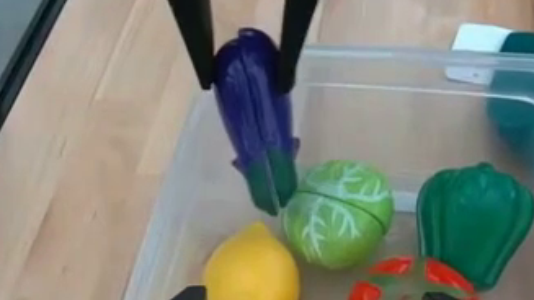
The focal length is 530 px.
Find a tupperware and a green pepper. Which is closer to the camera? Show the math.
Tupperware: at (397, 118), depth ≈ 30.5 cm
Green pepper: at (477, 207), depth ≈ 22.3 cm
Comparison: 22.3 < 30.5
Answer: green pepper
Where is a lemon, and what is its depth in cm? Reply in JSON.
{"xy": [252, 281], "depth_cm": 22.5}
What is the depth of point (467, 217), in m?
0.224
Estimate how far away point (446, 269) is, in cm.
20.9
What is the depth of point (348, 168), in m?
0.238
